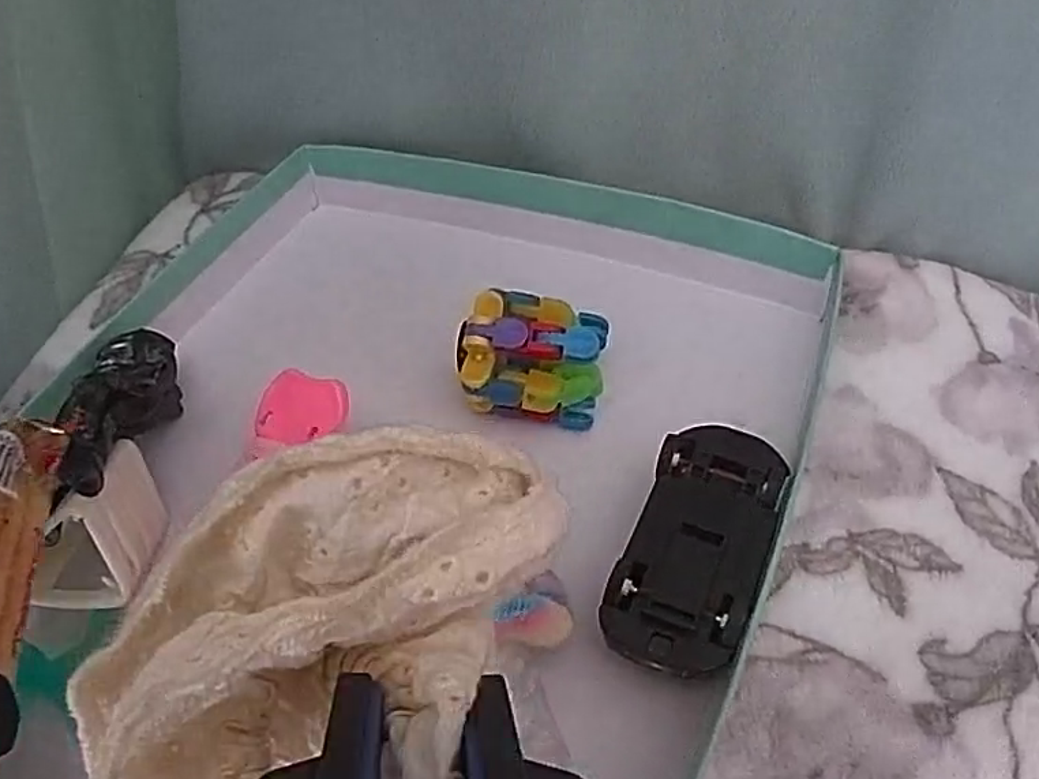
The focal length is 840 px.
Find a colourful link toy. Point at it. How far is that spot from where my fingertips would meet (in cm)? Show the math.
Where the fingertips would meet: at (415, 705), depth ≈ 12.9 cm
Colourful link toy: at (526, 356), depth ≈ 24.2 cm
Forward = object depth - fingertip depth = 24.2 - 12.9 = 11.3 cm
Right of the fingertips ≈ 3.3 cm
Down from the fingertips ≈ -7.1 cm
Straight-line distance = √(forward² + right² + down²) = √(11.3² + 3.3² + (-7.1)²) = 13.7 cm
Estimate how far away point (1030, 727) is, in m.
0.172
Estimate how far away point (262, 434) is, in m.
0.238
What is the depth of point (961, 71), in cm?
21.7
